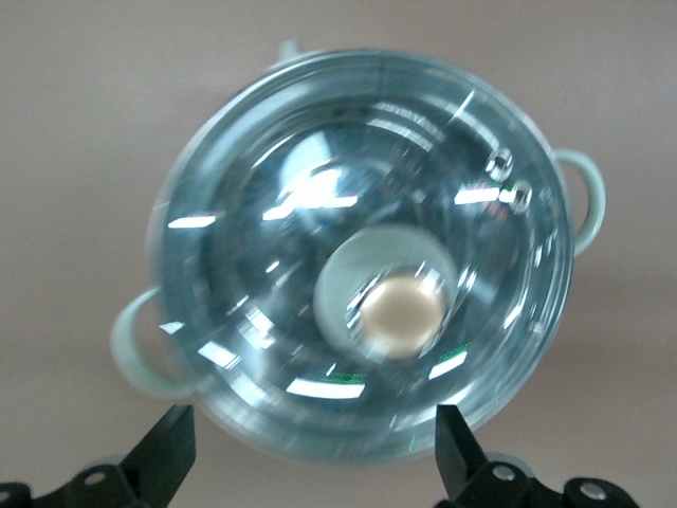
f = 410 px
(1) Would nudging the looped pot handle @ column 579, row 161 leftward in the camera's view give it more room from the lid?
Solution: no
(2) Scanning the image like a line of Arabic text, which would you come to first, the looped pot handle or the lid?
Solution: the looped pot handle
